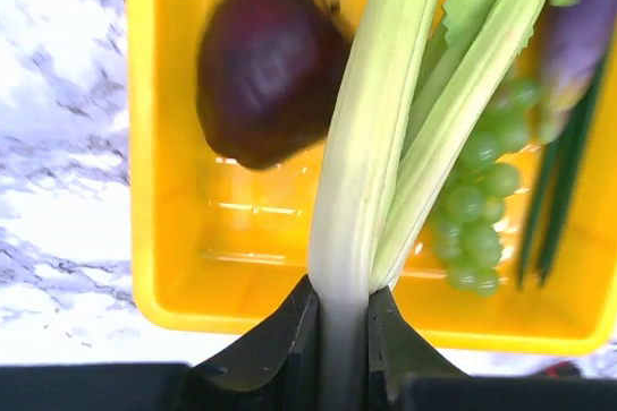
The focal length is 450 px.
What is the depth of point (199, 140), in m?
0.241
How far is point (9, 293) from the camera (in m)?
0.269
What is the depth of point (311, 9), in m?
0.182
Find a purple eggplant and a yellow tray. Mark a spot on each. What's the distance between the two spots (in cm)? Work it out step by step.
Purple eggplant: pixel (580, 27), depth ≈ 20.9 cm
Yellow tray: pixel (221, 230), depth ≈ 26.4 cm
Offset across the image ≈ 21.0 cm
Depth offset = 26.4 - 20.9 = 5.5 cm
Total distance = sqrt(offset across the image^2 + depth offset^2) = sqrt(21.0^2 + 5.5^2) = 21.7 cm
